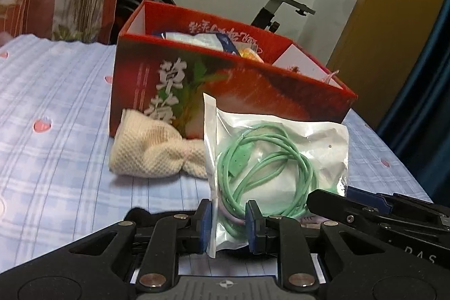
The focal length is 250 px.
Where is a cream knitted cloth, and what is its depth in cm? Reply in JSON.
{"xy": [148, 147], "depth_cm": 24.4}
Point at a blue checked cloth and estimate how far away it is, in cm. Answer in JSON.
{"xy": [52, 179], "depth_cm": 20.7}
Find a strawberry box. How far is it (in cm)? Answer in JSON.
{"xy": [161, 78], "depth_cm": 24.6}
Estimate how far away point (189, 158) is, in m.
0.27
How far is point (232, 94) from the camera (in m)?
0.27
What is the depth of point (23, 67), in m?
0.32
